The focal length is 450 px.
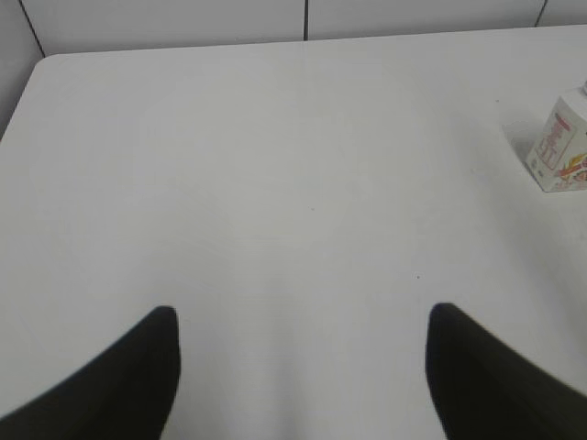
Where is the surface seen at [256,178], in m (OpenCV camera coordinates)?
(-0.041, -0.030, 0.499)

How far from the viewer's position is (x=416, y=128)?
548mm

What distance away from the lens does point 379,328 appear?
37.3cm

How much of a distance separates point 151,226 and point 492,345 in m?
0.41

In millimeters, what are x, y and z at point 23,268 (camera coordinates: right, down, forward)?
(-253, 59, 426)

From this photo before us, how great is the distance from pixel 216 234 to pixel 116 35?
423 millimetres

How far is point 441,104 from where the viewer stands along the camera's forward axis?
580 mm

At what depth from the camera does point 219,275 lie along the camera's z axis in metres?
0.41

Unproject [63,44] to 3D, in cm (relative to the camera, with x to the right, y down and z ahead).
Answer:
(-35.1, -24.6, 69.6)

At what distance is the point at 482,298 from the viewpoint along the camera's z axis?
1.274ft

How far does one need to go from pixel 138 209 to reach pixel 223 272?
0.13 m

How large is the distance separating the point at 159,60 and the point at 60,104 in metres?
0.15

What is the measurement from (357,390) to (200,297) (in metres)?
0.15

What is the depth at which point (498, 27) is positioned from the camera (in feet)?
2.40

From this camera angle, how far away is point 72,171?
0.52m

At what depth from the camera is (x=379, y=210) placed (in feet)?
1.51

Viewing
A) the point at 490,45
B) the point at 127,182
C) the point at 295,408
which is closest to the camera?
the point at 295,408

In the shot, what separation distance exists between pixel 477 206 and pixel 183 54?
478 millimetres

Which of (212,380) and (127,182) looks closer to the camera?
(212,380)

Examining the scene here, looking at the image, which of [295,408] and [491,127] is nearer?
[295,408]

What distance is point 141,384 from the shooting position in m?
0.09

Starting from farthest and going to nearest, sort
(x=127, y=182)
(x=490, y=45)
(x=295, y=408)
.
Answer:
(x=490, y=45) > (x=127, y=182) > (x=295, y=408)
